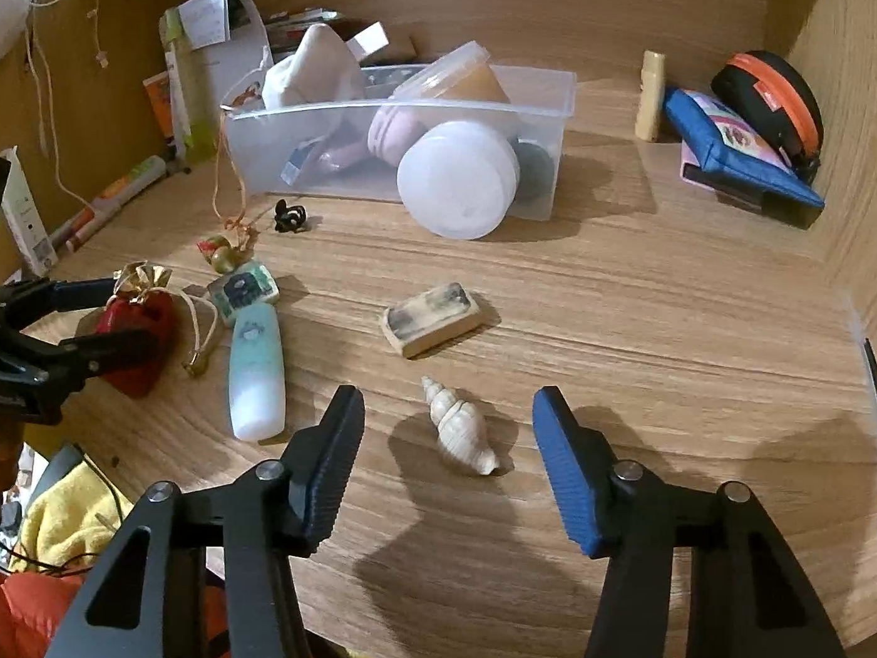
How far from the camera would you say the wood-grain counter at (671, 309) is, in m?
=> 0.172
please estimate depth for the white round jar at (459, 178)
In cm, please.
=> 19.9
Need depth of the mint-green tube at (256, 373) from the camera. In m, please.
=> 0.137
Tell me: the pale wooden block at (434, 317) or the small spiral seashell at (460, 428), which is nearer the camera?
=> small spiral seashell
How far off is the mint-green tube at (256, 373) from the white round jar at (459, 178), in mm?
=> 138
